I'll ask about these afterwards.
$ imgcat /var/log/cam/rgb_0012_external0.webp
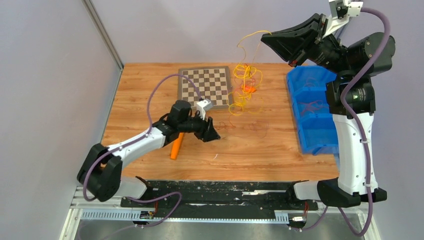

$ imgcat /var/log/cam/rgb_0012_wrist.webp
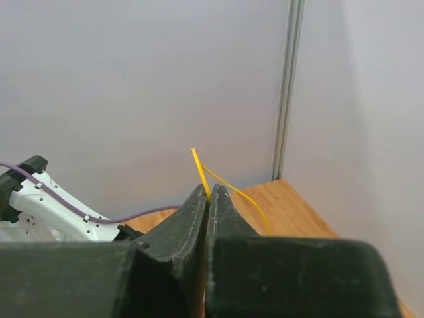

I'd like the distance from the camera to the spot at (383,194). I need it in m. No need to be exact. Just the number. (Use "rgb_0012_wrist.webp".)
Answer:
0.69
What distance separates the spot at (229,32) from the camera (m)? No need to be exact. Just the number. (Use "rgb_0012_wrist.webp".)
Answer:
0.82
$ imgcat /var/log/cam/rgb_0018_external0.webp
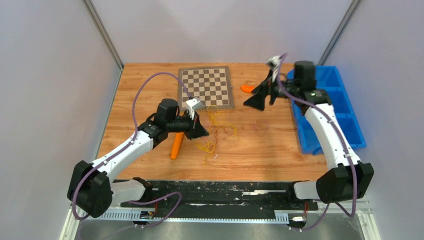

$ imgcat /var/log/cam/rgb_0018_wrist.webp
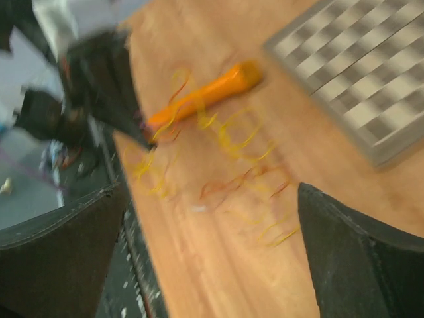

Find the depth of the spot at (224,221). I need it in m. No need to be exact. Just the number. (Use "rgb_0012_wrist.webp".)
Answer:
0.09
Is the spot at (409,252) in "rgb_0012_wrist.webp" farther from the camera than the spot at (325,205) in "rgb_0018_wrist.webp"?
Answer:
yes
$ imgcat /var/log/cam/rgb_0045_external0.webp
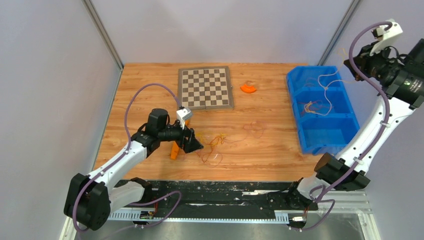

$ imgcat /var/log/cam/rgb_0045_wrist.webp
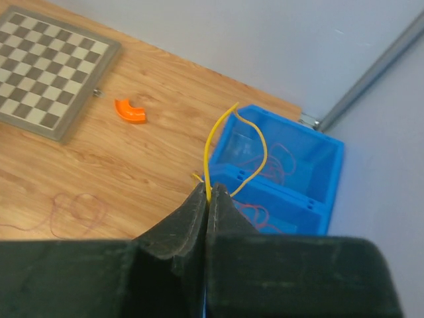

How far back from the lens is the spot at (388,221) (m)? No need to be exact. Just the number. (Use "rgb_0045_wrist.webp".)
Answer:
0.35
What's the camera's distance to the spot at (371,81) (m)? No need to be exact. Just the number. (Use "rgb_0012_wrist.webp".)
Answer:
0.66
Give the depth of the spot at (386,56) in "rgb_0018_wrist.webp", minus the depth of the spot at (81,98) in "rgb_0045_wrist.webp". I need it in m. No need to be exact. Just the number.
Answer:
-0.23
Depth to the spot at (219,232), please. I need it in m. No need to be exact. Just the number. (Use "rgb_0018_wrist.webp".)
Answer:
0.44
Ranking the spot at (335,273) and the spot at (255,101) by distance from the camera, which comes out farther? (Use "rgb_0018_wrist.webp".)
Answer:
spot at (255,101)
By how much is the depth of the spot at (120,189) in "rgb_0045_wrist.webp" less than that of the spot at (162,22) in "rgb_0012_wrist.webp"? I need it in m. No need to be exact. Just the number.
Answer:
0.16
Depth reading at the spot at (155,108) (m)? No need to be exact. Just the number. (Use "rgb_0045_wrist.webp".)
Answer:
0.67
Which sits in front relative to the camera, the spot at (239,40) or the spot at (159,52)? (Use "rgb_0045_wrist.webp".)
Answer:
spot at (239,40)
